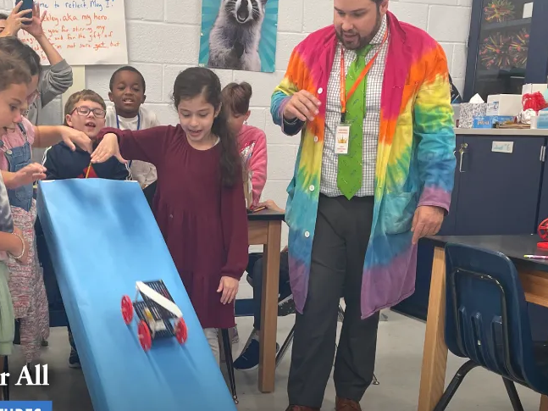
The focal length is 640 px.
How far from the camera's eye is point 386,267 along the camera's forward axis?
213 cm

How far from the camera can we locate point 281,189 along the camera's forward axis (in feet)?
12.9

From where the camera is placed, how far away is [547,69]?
3.90 m

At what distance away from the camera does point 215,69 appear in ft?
12.0

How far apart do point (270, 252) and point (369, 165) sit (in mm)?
643

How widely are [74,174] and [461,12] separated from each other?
3.04m

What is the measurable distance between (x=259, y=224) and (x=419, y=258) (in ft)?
4.60

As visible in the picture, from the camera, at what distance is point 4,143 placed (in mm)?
1696

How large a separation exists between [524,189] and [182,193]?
6.66 feet

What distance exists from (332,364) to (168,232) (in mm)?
726

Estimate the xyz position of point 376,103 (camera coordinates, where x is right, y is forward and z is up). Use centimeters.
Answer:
(32, 209, 32)

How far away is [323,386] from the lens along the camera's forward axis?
86.8 inches

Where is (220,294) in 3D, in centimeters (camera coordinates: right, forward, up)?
(-18, 214, -30)

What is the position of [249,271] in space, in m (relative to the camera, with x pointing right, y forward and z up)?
(-0.12, 2.92, -0.30)

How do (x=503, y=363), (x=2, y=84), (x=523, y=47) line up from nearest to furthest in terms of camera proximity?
(x=2, y=84)
(x=503, y=363)
(x=523, y=47)

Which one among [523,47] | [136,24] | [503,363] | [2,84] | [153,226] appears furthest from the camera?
[523,47]

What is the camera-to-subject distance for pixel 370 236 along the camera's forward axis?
212 cm

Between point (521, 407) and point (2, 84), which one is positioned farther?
point (521, 407)

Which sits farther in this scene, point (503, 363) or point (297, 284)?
point (297, 284)

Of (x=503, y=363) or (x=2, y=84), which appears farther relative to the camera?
(x=503, y=363)

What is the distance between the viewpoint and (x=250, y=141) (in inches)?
126

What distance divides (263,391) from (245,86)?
152 cm

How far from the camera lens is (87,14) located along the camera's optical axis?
3.28m
